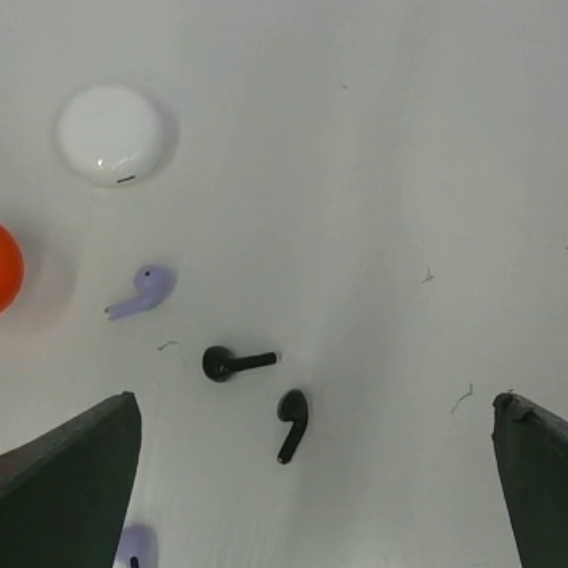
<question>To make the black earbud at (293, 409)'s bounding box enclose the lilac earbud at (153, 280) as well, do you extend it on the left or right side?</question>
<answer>left</answer>
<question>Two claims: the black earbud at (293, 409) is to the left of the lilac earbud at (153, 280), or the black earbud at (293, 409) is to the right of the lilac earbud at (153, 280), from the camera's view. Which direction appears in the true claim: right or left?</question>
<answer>right</answer>
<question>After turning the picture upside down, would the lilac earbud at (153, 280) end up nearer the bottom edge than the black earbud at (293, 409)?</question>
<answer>yes</answer>
